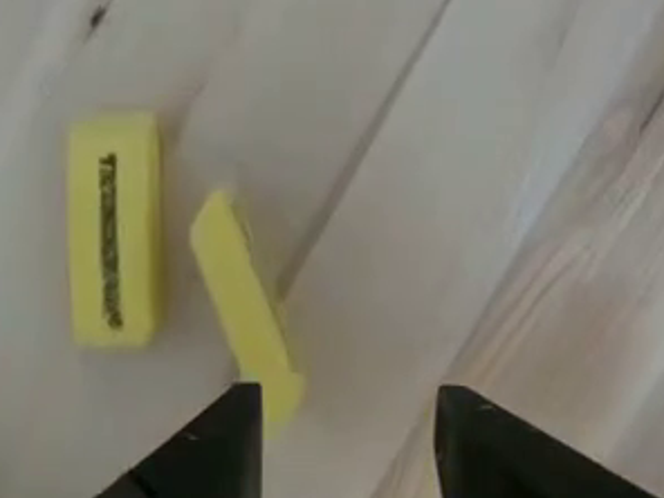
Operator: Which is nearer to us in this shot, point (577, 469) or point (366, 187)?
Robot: point (577, 469)
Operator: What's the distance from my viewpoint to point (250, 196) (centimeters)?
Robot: 18.4
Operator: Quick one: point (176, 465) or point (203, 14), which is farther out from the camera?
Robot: point (203, 14)
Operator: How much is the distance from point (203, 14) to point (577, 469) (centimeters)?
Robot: 14.7
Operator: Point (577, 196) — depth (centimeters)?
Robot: 17.9
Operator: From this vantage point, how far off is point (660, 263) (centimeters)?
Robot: 17.8
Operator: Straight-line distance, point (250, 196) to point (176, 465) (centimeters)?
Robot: 11.5
